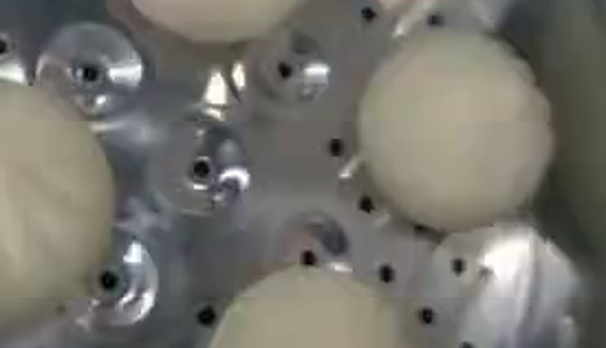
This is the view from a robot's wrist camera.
What's nearer the camera in this picture, pixel [27, 80] or pixel [494, 14]?
pixel [27, 80]

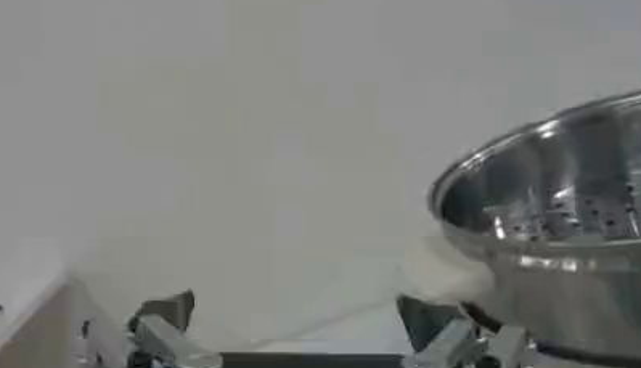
What's nearer the camera in this picture, pixel [477, 304] or pixel [155, 113]?
pixel [477, 304]

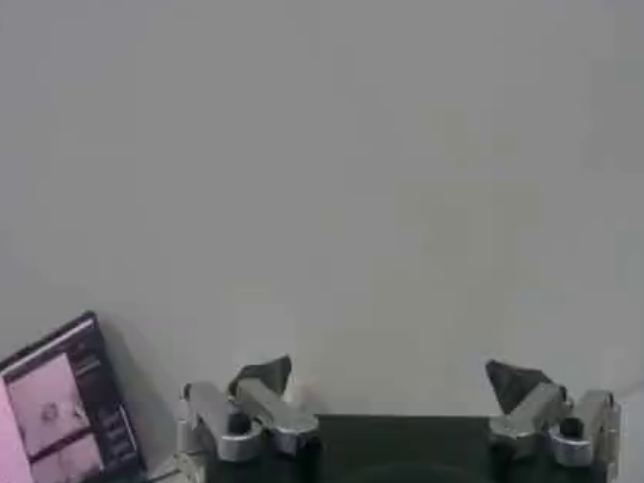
What's nearer the camera in this picture, the screen at [32, 419] or pixel [399, 13]?
pixel [399, 13]

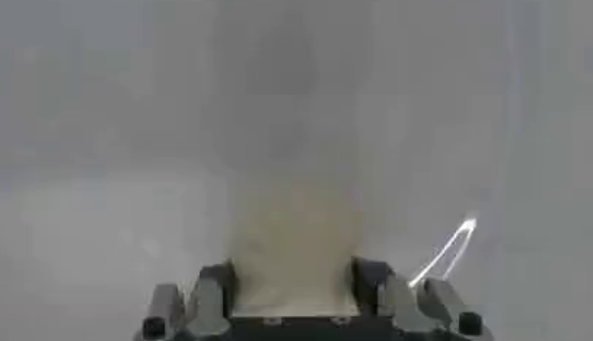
What's nearer the camera in this picture, pixel [172, 3] or pixel [417, 268]?
pixel [172, 3]

